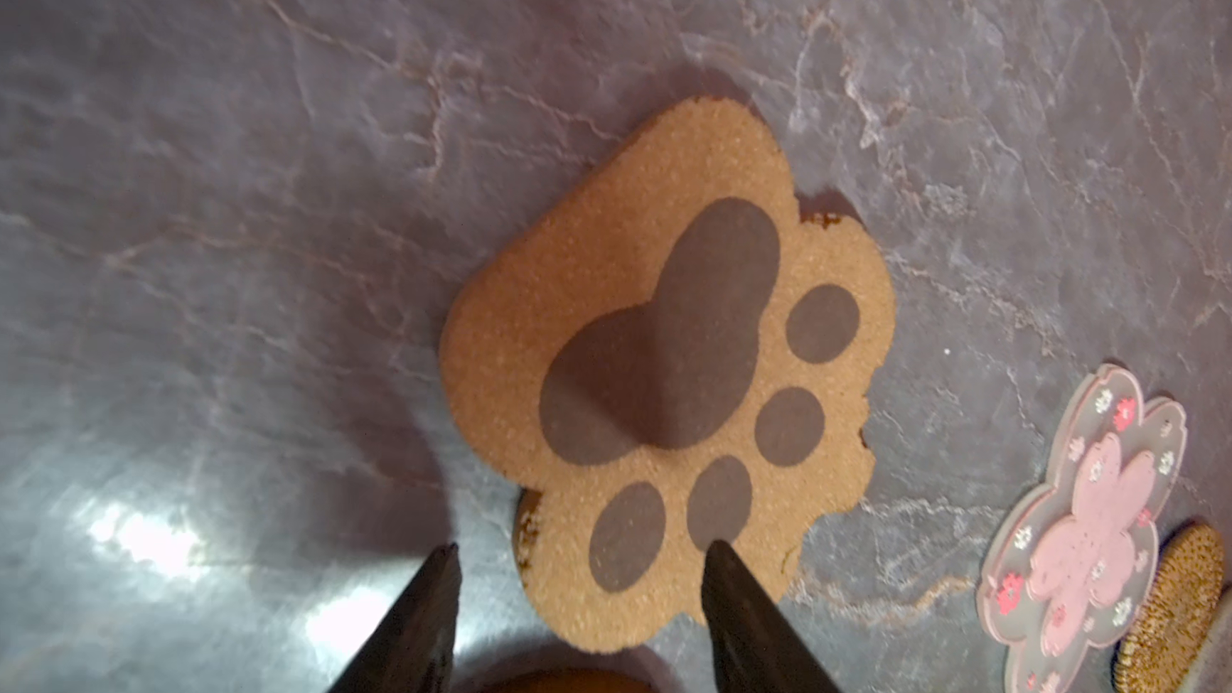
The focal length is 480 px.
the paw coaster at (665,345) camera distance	106 millimeters
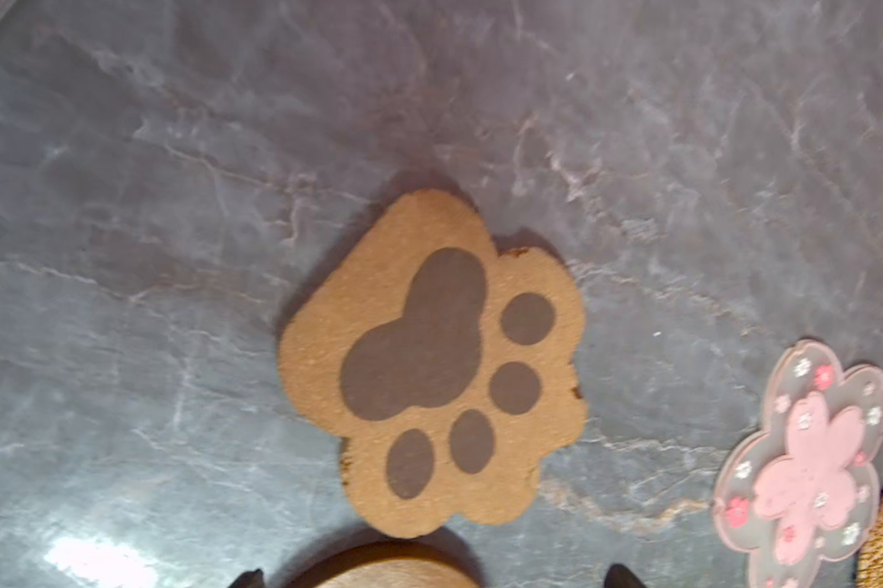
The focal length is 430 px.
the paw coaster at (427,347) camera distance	159 millimeters
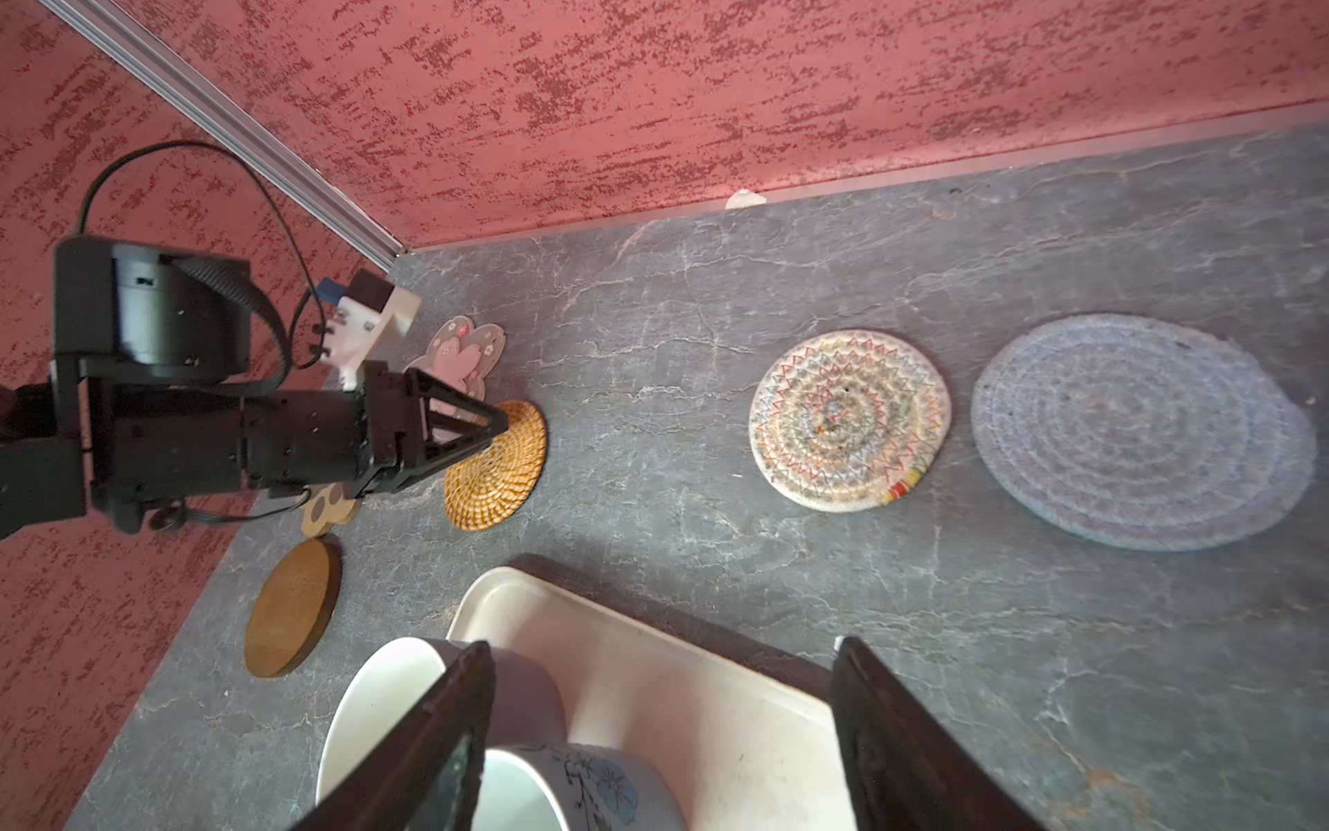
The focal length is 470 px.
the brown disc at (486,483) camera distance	377 millimeters
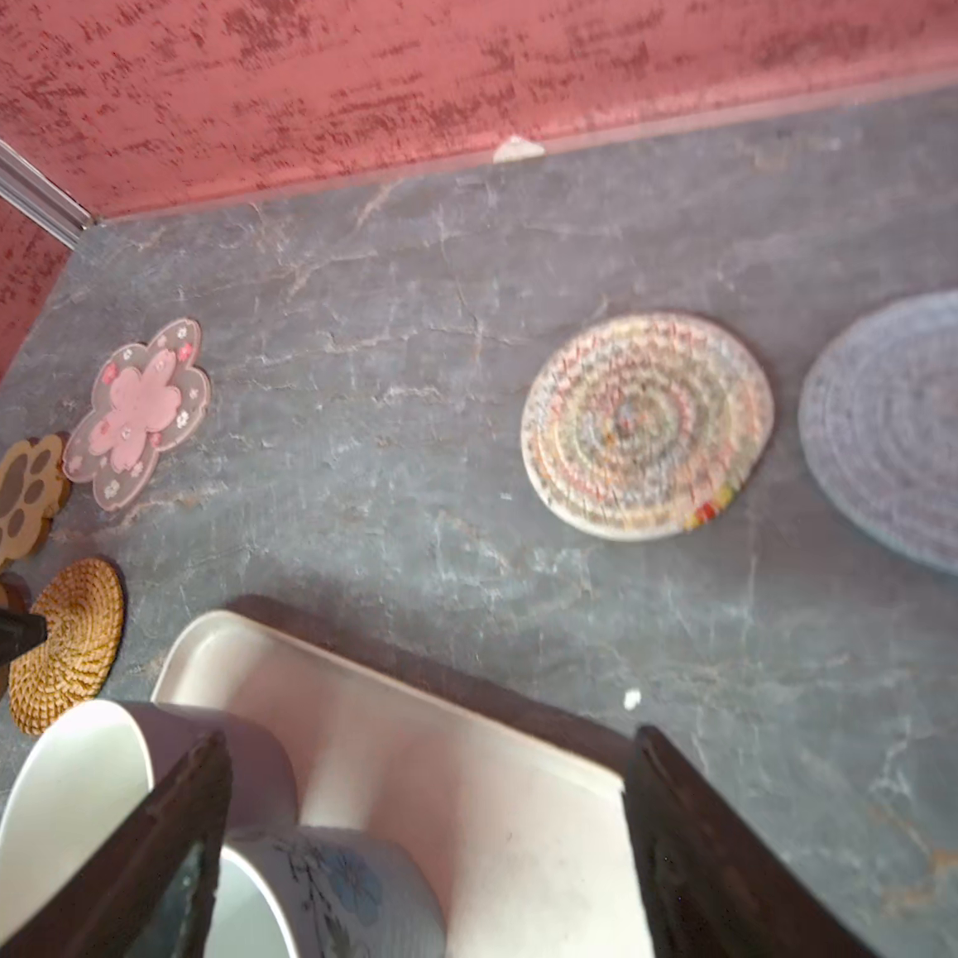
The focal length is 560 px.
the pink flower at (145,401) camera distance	447 millimeters
